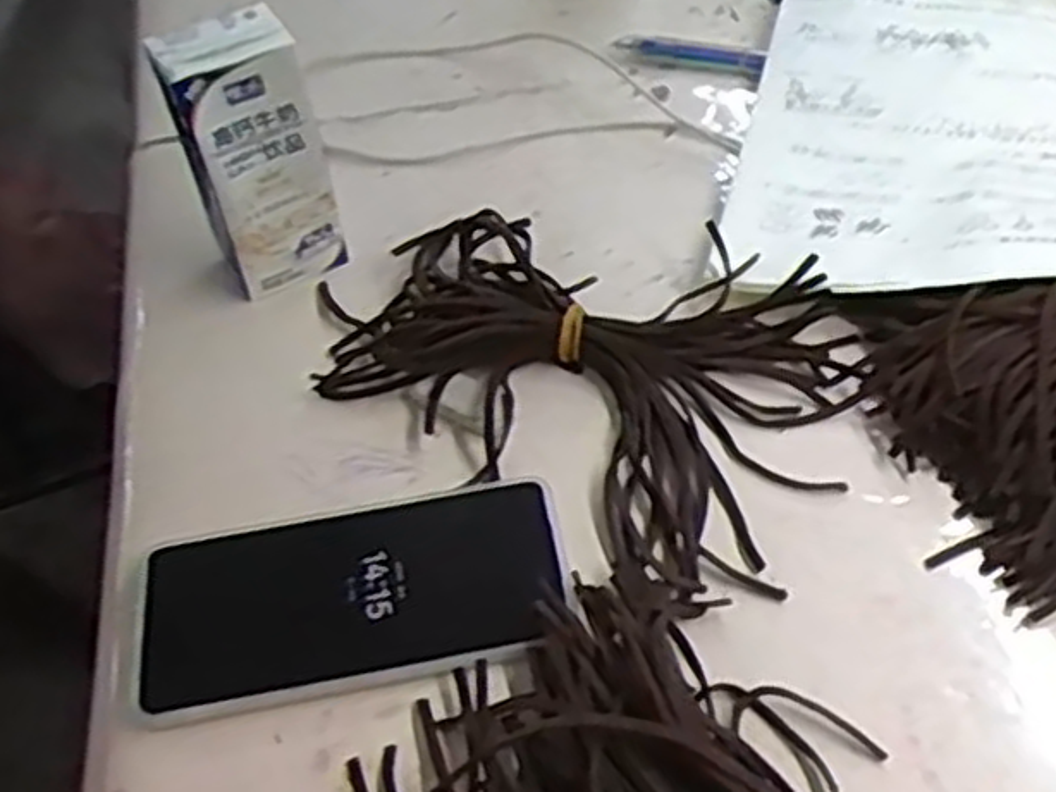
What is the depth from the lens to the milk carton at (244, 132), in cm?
52.2
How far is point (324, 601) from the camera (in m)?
0.43
